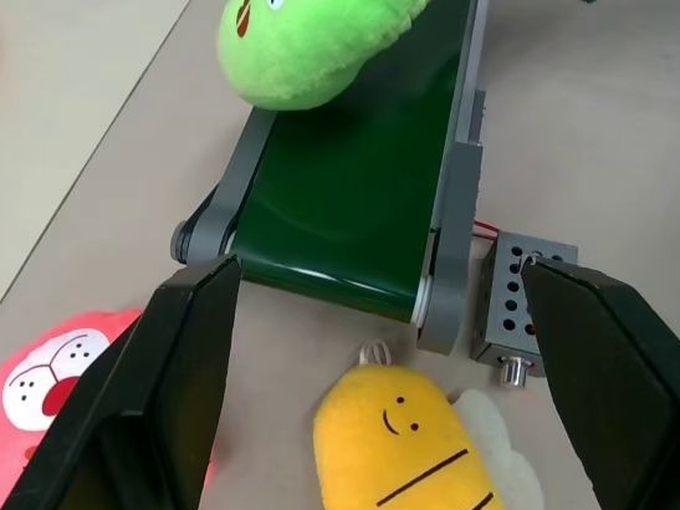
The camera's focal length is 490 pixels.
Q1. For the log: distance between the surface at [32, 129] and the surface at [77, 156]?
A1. 4.1 cm

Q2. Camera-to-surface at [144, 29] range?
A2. 35.7 cm

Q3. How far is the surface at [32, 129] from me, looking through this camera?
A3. 31.2 cm

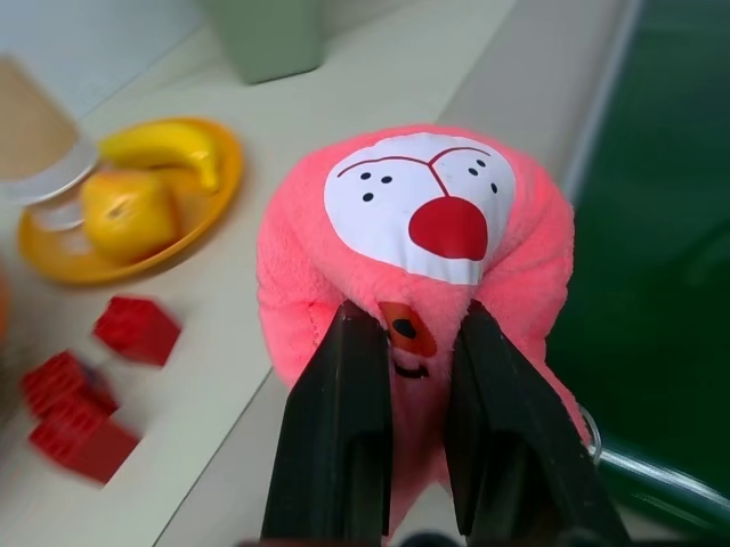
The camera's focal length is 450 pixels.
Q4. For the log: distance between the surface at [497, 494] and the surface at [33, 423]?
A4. 30.9 cm

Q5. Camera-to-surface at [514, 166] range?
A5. 9.8 cm

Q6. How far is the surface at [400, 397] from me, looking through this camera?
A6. 7.8 cm

